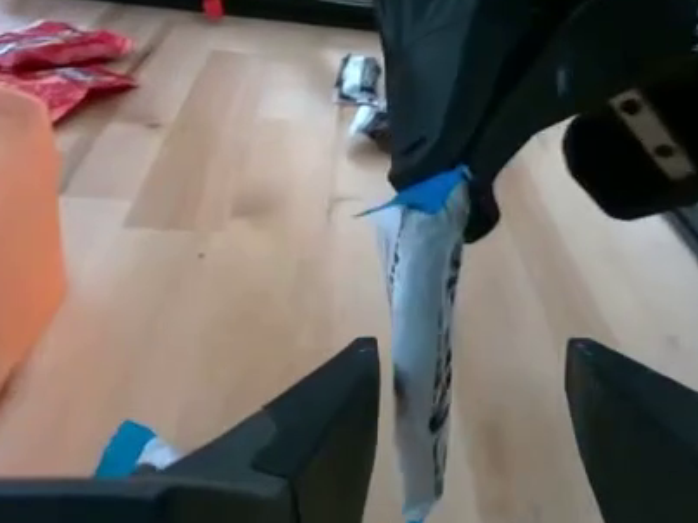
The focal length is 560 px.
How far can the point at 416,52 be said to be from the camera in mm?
114

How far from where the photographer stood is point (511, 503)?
16.2 centimetres

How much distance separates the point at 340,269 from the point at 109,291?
88mm

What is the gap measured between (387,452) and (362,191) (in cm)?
15.1

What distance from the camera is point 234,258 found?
0.243 meters

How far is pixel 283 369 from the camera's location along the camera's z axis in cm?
19.8

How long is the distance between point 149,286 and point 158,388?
0.166 ft

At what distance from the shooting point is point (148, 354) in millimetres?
200

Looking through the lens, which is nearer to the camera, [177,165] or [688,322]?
[688,322]

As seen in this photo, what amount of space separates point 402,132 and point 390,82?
17mm

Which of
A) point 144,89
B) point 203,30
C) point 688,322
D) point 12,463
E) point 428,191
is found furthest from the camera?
point 203,30

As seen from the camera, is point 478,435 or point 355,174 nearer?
point 478,435

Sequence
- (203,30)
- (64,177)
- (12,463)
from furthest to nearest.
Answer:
(203,30) → (64,177) → (12,463)

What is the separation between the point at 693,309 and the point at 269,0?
1.325 ft

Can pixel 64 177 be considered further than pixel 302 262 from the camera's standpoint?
Yes

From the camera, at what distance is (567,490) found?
16.5cm

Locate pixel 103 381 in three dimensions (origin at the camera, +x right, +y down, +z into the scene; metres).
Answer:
(-0.078, 0.038, 0.190)

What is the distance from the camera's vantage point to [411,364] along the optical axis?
9.3 centimetres

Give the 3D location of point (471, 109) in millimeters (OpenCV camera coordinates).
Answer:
(23, -28, 103)

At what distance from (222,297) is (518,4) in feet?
0.510

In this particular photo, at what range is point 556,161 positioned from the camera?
1.095ft

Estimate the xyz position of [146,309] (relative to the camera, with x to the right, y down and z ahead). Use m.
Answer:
(-0.073, 0.017, 0.217)

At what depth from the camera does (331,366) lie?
3.64 inches
